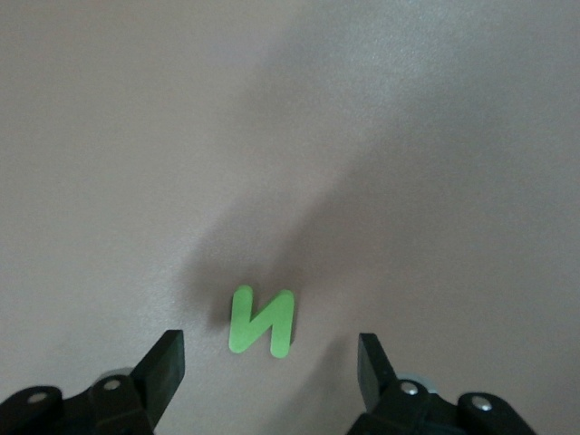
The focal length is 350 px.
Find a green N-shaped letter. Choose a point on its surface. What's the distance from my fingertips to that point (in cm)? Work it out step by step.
Where the fingertips would meet: pixel (270, 354), depth ≈ 16.4 cm
Green N-shaped letter: pixel (276, 314), depth ≈ 17.1 cm
Forward = object depth − fingertip depth = 17.1 − 16.4 = 0.7 cm
Right of the fingertips ≈ 0.3 cm
Down from the fingertips ≈ -1.7 cm
Straight-line distance = √(forward² + right² + down²) = √(0.7² + 0.3² + (-1.7)²) = 1.9 cm
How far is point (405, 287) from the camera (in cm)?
17.6
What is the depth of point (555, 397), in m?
0.178
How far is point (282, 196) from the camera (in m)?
0.174
